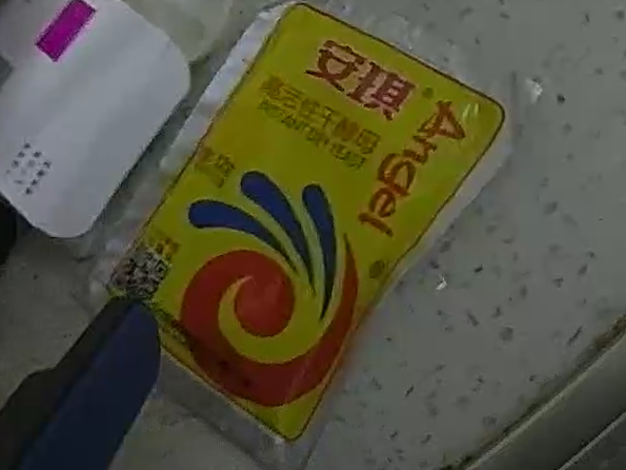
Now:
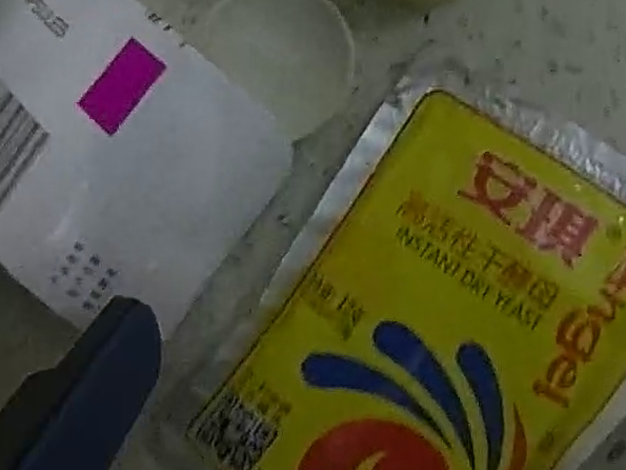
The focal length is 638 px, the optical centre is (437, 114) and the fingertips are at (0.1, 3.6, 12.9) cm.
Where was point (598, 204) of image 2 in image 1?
[414, 72]
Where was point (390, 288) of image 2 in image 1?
[253, 147]
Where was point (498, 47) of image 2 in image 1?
out of view
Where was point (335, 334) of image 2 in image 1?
[212, 185]
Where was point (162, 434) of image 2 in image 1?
[90, 287]
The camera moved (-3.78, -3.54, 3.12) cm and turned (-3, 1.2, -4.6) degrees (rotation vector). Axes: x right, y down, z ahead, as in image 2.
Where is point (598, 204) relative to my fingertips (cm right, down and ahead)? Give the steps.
Match in image 1: (414, 72)
Lens distortion: small
With the camera's turn undone = (414, 72) rotated by (3, -1.2, 4.6) degrees = (405, 36)
Parallax in x = 405 − 598 = -193 px
Pixels from centre = 405 − 437 = -32 px
Depth = (focal length × move right − pixels from centre × move ahead) ÷ parallax = (638 × (-3.78) − (-32) × 3.12) ÷ (-193) = (-2411.64 − (-99.84)) ÷ (-193) = -2311.8 ÷ (-193) = 12.0 cm
Right of the camera = (x − centre x) × depth ÷ focal length = (598 − 437) × 12.0 ÷ 638 = 3.0 cm
Down from the camera = (y − centre y) × depth ÷ focal length = (204 − 114) × 12.0 ÷ 638 = 1.7 cm
From the fingertips = (right, down, depth) − fingertips = (3.0, 1.7, 12.0) − (0.1, 3.6, 12.9) = (2.9, -1.9, -0.9) cm
Is that point where the fingertips would close? no
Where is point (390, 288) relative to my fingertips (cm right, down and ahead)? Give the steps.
Match in image 1: (253, 147)
Lens distortion: small
With the camera's turn undone = (253, 147) rotated by (3, -1.2, 4.6) degrees = (238, 98)
Parallax in y = 98 − 288 = -190 px
Pixels from centre = 98 − 114 = -16 px
Depth = (focal length × move down − pixels from centre × move ahead) ÷ parallax = (638 × (-3.54) − (-16) × 3.12) ÷ (-190) = (-2258.52 − (-49.92)) ÷ (-190) = -2208.6 ÷ (-190) = 11.6 cm
Right of the camera = (x − centre x) × depth ÷ focal length = (390 − 437) × 11.6 ÷ 638 = -0.9 cm
Down from the camera = (y − centre y) × depth ÷ focal length = (288 − 114) × 11.6 ÷ 638 = 3.2 cm
From the fingertips = (right, down, depth) − fingertips = (-0.9, 3.2, 11.6) − (0.1, 3.6, 12.9) = (-1.0, -0.4, -1.3) cm
Is that point where the fingertips would close? yes
